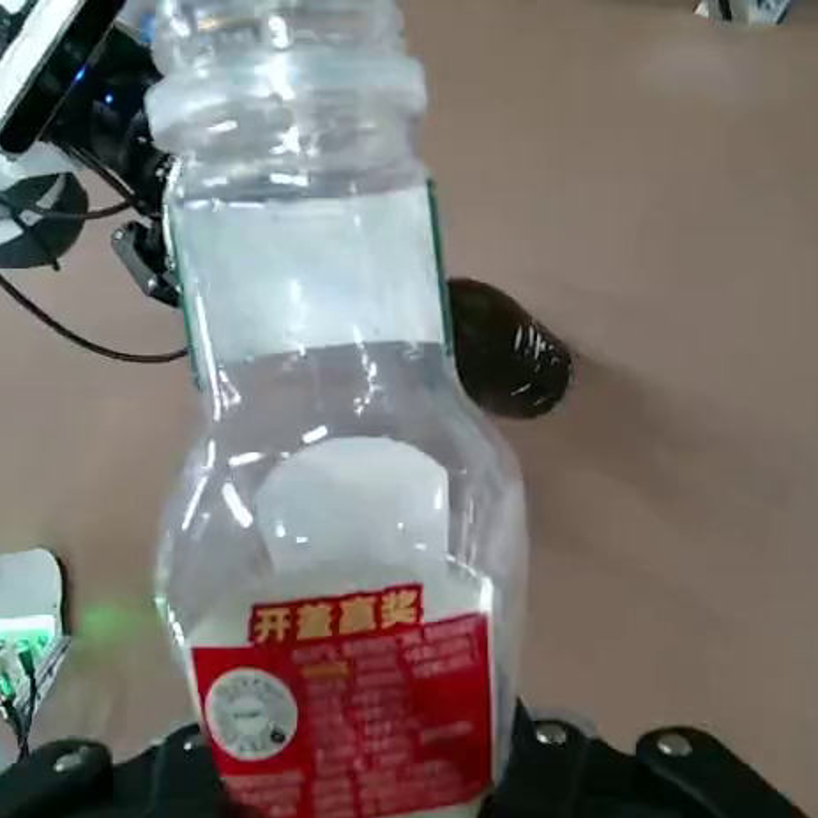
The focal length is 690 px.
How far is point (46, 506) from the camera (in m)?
1.005
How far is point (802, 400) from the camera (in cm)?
52.0
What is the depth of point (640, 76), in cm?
64.5
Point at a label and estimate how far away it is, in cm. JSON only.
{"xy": [347, 719], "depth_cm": 8.9}
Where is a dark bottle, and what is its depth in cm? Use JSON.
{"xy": [513, 363], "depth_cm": 53.2}
